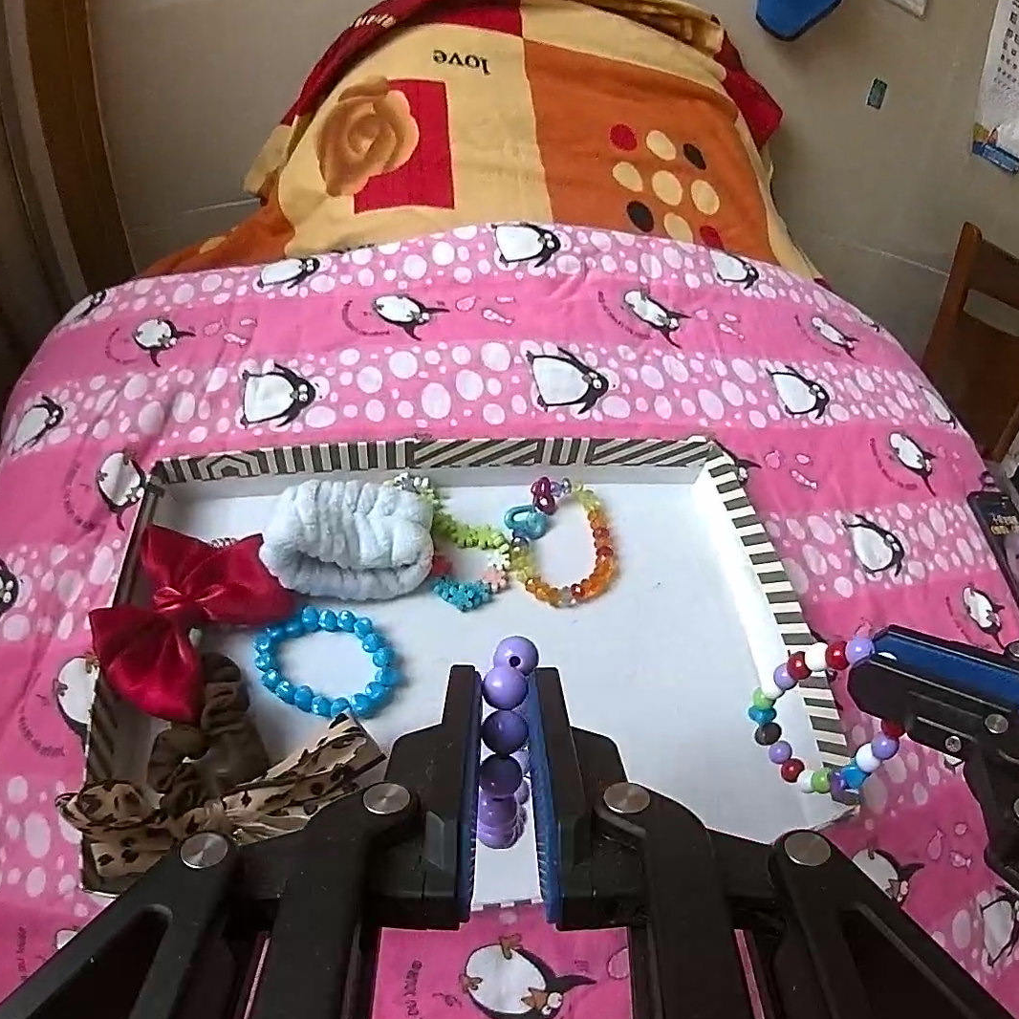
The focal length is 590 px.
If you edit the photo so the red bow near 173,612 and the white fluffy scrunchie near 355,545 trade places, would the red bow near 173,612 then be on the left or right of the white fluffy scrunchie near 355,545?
right
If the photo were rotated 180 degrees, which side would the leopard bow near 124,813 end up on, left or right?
right
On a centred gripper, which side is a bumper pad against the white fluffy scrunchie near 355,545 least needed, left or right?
right
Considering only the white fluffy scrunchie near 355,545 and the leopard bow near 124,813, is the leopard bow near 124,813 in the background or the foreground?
the foreground
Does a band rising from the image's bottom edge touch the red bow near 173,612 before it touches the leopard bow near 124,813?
no
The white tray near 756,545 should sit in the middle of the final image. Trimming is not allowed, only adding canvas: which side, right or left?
right
